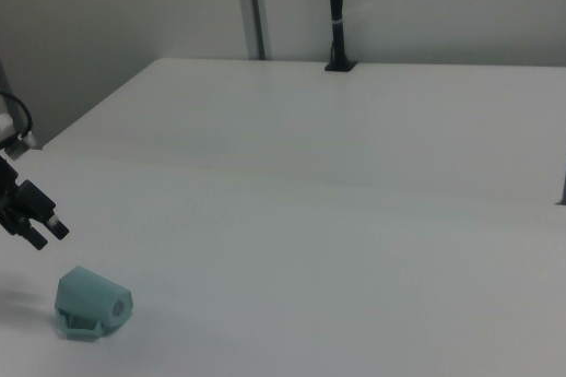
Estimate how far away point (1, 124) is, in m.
1.00
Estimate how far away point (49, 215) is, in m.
1.03
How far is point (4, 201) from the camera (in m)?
1.05
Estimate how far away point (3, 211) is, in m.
1.06
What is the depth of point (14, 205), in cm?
103.5
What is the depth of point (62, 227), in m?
1.04
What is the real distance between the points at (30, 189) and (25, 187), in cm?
0.7
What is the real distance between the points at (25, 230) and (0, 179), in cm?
12.0
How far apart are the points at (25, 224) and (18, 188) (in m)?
0.12
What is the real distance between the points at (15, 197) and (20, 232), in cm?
9.8
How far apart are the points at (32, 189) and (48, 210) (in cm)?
4.0
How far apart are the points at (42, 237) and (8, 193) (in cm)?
12.2
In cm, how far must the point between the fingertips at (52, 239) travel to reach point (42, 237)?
4.5
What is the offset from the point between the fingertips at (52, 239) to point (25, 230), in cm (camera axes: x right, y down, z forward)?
-5.2, -1.6, 2.2
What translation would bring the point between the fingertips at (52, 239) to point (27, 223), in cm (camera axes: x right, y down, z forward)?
-4.9, -2.7, 2.5
